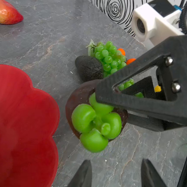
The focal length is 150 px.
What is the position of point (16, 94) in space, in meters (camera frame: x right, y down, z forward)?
(-0.129, 0.001, 0.277)

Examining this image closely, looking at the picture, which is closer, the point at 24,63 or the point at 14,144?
the point at 14,144

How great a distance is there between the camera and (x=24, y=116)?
27.0 centimetres

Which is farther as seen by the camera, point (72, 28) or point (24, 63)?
point (72, 28)

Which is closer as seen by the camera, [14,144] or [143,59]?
[143,59]

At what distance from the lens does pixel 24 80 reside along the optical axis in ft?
0.896

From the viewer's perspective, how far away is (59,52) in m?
0.408

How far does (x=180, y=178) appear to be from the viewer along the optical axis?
280mm

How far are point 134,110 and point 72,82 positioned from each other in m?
0.259

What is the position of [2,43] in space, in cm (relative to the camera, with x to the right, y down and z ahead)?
(-21.0, -11.1, 37.8)

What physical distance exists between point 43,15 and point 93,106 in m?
0.470

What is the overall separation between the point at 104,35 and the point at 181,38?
44.4cm

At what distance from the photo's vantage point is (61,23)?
1.617 ft

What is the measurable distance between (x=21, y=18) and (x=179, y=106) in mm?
466

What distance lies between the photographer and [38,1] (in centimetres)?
53.7

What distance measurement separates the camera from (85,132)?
0.127 meters

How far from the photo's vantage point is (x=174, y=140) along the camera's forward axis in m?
0.330
